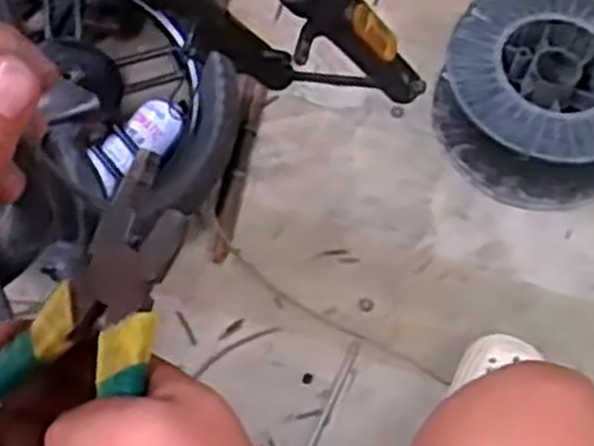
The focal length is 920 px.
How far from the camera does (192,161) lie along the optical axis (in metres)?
1.115

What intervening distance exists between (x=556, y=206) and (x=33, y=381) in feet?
3.002

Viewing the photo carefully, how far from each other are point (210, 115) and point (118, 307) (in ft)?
2.591

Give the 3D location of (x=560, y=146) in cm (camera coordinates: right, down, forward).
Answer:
(30.9, -9.0, 107.2)

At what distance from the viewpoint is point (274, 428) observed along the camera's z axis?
1.047m

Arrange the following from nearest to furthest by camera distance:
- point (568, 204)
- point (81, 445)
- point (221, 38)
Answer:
point (81, 445) < point (221, 38) < point (568, 204)

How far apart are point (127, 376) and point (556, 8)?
0.982 metres

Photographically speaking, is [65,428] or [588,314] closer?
[65,428]

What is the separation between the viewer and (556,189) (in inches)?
46.65

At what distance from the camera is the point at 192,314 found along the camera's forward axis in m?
1.090

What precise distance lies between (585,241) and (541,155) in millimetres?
162

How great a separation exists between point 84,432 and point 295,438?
73.9cm

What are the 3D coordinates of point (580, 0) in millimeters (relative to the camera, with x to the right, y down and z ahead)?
(367, -288, 1185)

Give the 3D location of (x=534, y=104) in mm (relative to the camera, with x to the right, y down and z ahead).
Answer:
(289, -144, 1113)

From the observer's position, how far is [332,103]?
125.2 centimetres

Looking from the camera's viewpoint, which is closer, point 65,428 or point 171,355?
point 65,428

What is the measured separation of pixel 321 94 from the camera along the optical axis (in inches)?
49.37

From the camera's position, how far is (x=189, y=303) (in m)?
1.094

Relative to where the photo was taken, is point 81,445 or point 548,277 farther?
point 548,277

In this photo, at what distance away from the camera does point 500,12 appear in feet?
3.825

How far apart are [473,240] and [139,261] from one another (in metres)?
0.845

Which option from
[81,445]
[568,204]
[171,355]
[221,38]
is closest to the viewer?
[81,445]

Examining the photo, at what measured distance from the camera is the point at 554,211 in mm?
1179
